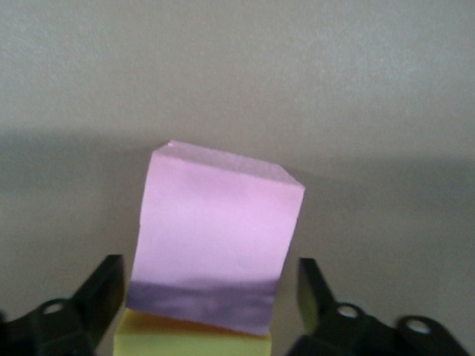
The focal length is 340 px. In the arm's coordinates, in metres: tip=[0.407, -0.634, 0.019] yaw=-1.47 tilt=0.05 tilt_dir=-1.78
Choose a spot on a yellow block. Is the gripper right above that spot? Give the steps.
Yellow block: pixel (196, 340)
Spot straight below the gripper: (211, 278)
Offset right in the picture ~ -0.006 m
Offset up in the picture ~ -0.009 m
Picture right, in the arm's axes = (cos(yaw), sin(yaw)) = (cos(-1.47), sin(-1.47)) = (0.101, -0.995)
Picture up, in the arm's axes = (-sin(yaw), cos(yaw)) = (0.995, 0.101)
Move = offset right * picture right + offset up * picture up = -0.006 * (0.101, -0.995) + (-0.009) * (0.995, 0.101) = (-0.010, 0.005) m
New position = tip + move = (0.407, -0.634) + (-0.010, 0.005) = (0.397, -0.629) m
Length of the move = sqrt((-0.010)**2 + 0.005**2) = 0.011 m
Lined up (within 0.02 m)? 0.011 < 0.02, so yes
